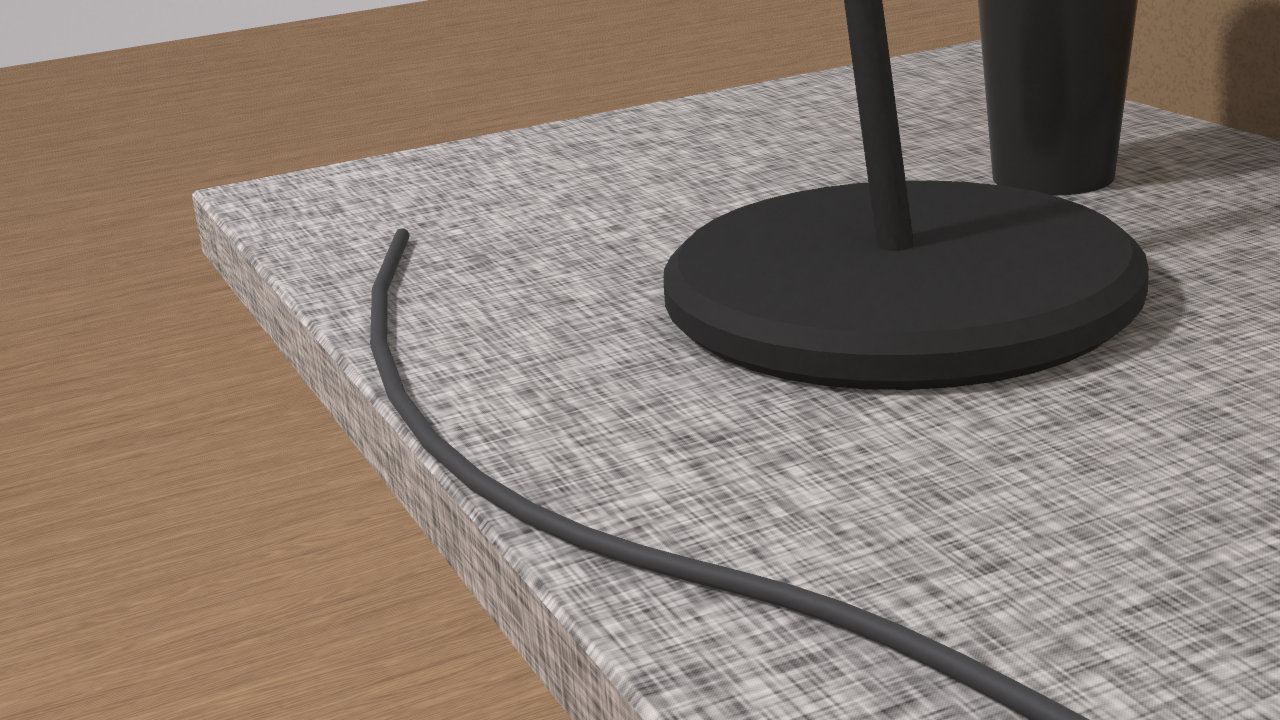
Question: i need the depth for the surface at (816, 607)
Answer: 37.4 centimetres

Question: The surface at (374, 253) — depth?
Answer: 63.4 centimetres

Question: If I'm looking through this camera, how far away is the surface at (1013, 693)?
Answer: 33.8 centimetres

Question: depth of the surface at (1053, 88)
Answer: 61.9 centimetres

